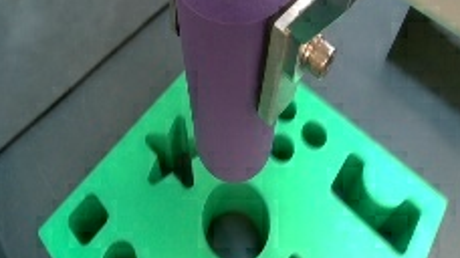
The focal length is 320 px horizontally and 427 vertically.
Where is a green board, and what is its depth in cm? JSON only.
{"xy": [348, 232], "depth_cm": 23.5}
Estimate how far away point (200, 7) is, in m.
0.110
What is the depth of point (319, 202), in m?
0.246
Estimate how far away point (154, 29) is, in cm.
40.6
